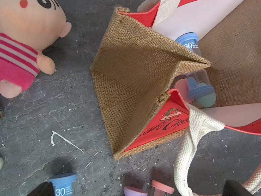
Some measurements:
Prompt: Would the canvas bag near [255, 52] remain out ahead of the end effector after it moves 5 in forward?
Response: yes

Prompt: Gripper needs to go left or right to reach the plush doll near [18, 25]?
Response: left

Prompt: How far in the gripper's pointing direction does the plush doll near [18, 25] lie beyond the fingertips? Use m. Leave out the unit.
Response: 0.222

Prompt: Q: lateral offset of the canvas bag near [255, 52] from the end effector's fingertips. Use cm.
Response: right: 18.4

